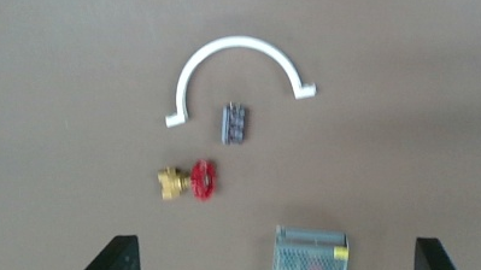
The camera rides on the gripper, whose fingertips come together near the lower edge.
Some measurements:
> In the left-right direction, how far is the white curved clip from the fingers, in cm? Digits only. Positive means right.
+0.7
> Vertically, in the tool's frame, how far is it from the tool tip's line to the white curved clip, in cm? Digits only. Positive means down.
-1.9
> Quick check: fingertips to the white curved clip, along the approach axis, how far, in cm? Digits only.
44.1
